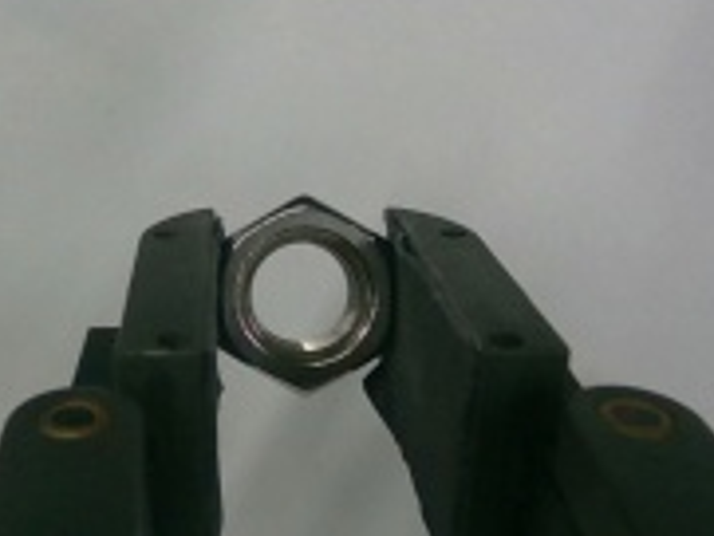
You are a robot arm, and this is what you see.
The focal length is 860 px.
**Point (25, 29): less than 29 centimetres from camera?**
yes

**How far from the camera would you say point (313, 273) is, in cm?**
about 14.7 centimetres

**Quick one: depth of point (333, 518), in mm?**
about 143 millimetres

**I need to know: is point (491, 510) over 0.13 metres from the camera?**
no

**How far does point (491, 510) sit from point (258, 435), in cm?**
about 7.7 centimetres

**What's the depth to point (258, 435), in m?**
about 0.146 metres

